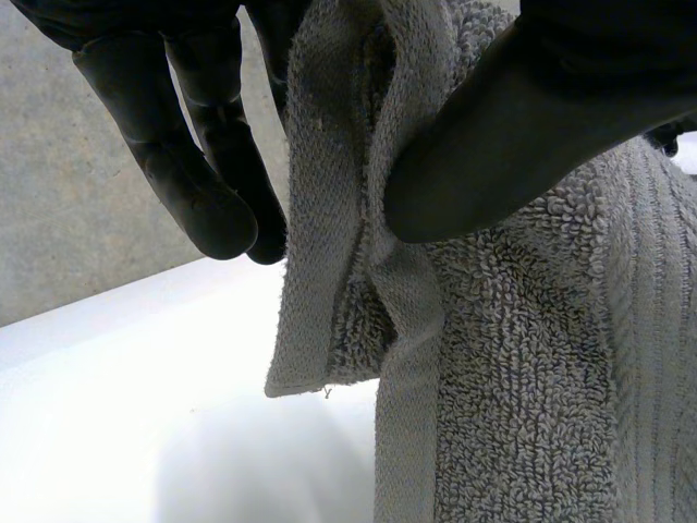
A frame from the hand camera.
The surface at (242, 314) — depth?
approx. 43.2 centimetres
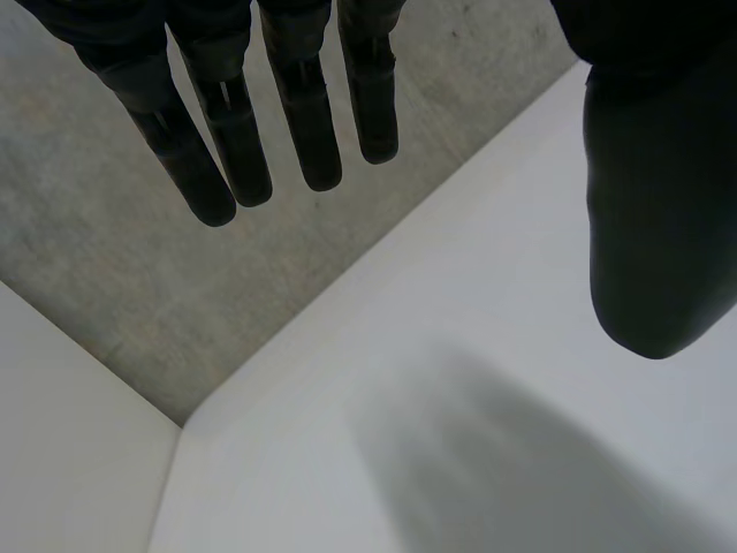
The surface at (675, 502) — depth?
approx. 15.7 centimetres
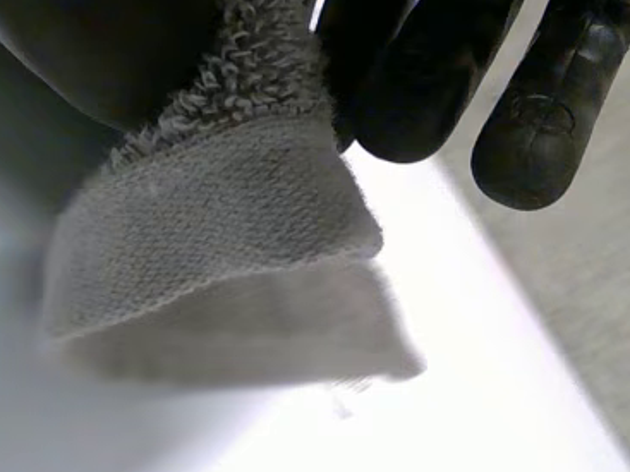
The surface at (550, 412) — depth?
approx. 51.5 centimetres
